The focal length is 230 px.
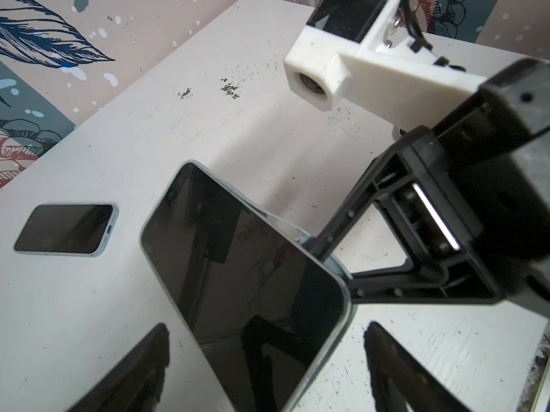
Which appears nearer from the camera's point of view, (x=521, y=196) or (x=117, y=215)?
(x=521, y=196)

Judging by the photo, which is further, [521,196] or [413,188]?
[413,188]

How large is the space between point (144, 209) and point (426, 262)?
0.35m

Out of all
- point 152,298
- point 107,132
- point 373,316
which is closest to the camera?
point 373,316

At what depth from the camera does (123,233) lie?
1.052ft

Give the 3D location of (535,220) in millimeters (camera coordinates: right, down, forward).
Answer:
(74, 4, 70)

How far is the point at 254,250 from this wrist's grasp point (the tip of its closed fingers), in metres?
0.03

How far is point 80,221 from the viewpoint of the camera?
0.33 metres

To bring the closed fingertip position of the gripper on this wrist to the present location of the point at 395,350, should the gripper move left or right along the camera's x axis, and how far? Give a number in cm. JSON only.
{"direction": "right", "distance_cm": 4.4}

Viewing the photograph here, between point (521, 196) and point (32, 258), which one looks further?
point (32, 258)

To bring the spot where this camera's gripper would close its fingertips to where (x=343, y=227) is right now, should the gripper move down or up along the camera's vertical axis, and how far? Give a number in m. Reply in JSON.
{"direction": "up", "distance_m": 0.040}

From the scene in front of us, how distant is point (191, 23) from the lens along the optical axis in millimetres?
537

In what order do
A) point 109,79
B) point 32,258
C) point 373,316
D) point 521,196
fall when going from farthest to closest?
point 109,79 → point 32,258 → point 373,316 → point 521,196

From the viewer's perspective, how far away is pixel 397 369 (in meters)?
0.07

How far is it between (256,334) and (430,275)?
0.254 feet

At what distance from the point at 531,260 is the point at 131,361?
12.3cm

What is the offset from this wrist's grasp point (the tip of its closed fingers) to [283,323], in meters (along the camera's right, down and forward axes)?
(0.008, -0.001, 0.007)

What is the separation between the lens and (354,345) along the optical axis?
229mm

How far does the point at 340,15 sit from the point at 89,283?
377 millimetres

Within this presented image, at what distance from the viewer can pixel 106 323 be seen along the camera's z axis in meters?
0.27

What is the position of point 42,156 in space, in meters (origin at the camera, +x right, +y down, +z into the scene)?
(-0.460, -0.092, 0.436)

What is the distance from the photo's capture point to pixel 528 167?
0.218 ft

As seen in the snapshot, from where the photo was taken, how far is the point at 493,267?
0.278 feet

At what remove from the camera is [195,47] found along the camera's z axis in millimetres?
512

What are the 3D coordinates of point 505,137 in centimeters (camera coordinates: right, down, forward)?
(6.9, -1.9, 7.2)

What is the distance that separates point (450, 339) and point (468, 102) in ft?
0.74

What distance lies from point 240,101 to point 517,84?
39.4 cm
